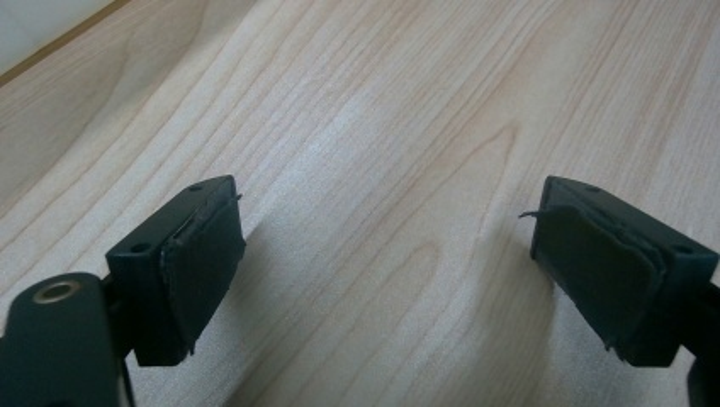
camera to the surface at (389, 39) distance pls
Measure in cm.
13.4 cm.
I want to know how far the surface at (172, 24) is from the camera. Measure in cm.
13.7 cm.
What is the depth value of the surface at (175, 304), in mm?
63 mm.
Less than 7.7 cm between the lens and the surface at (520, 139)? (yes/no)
No.
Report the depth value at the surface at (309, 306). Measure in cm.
9.6 cm.
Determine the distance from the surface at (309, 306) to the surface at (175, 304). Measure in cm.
3.8 cm.
